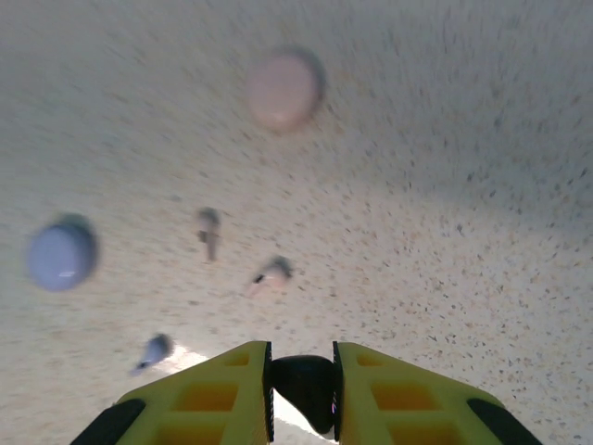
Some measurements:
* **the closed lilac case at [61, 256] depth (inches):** 10.1
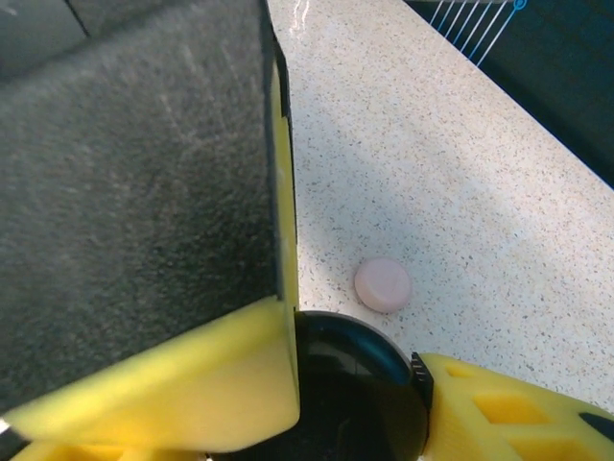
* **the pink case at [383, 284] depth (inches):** 12.6
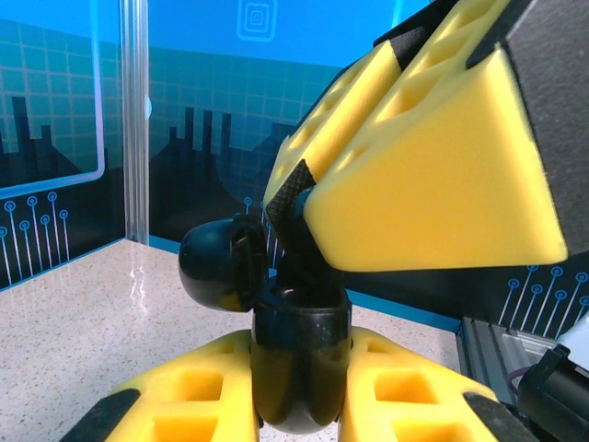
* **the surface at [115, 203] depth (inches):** 31.0
